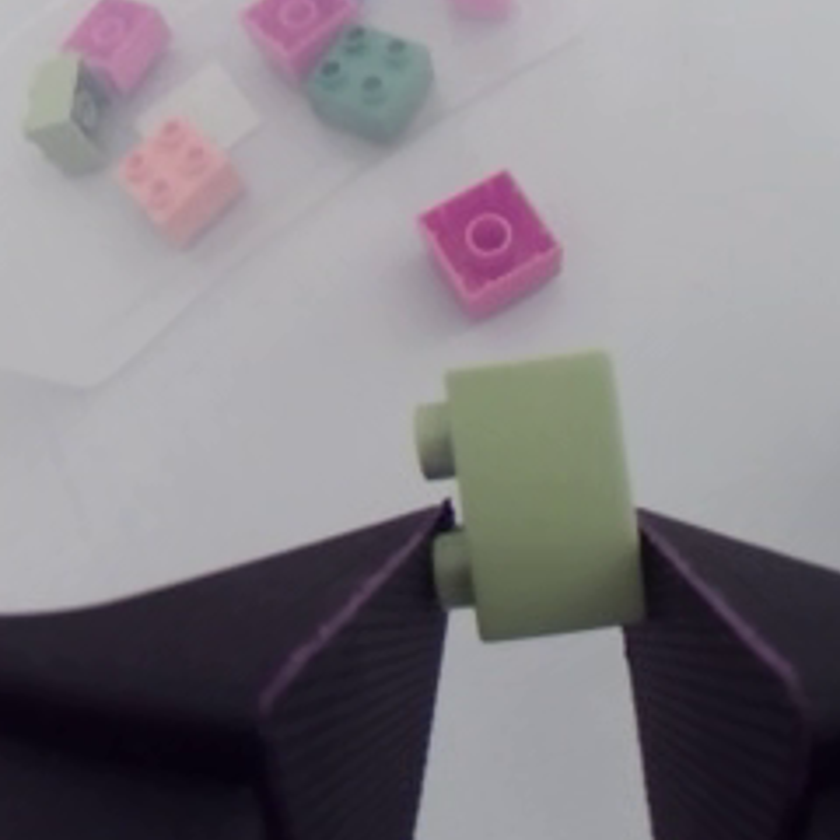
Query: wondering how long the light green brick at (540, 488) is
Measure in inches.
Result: 1.3
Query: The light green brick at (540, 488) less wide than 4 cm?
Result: Yes.
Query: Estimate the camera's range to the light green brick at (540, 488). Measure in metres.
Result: 0.091
